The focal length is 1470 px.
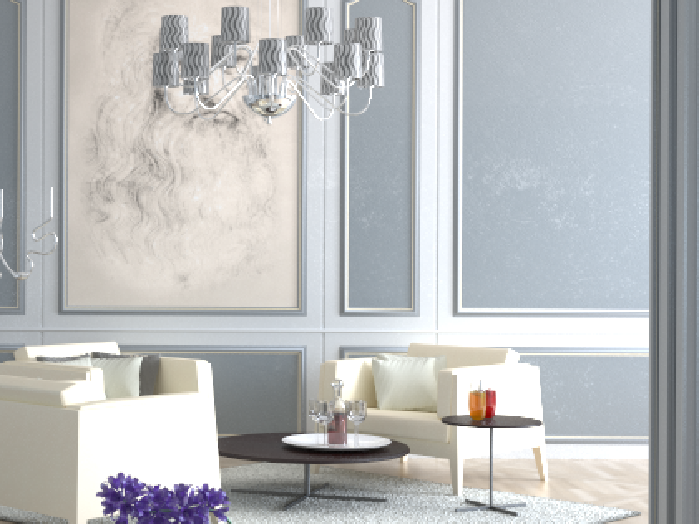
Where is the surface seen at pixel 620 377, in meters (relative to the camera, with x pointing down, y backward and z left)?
(0.60, -7.87, -1.40)

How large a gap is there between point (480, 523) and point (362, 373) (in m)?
1.43

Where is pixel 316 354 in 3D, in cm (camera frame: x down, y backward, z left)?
(48, -771, 18)

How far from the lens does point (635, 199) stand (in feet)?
25.8

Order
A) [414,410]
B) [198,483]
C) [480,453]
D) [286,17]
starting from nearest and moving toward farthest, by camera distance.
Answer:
[198,483]
[480,453]
[414,410]
[286,17]

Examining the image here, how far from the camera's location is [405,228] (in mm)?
7747

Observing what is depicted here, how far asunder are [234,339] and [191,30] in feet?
5.34

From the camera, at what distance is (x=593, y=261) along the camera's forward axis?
7845 mm

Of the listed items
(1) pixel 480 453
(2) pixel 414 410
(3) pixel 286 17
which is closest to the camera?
(1) pixel 480 453

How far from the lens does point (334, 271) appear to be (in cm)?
771

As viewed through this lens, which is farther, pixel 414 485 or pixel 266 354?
pixel 266 354

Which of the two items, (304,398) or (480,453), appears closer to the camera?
(480,453)

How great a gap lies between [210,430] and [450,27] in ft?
10.2

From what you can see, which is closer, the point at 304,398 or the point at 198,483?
the point at 198,483

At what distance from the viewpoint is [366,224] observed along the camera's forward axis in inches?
304

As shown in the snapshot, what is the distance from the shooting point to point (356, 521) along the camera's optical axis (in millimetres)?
5888

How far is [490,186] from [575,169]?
17.6 inches

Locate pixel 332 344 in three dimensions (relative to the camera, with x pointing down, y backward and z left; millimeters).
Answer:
(428, -7715, 90)

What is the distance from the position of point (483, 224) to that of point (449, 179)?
30 centimetres

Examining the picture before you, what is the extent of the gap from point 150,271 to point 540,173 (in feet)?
6.87

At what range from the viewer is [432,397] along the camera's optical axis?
23.3ft

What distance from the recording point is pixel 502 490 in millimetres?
6814

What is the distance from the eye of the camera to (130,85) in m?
7.59
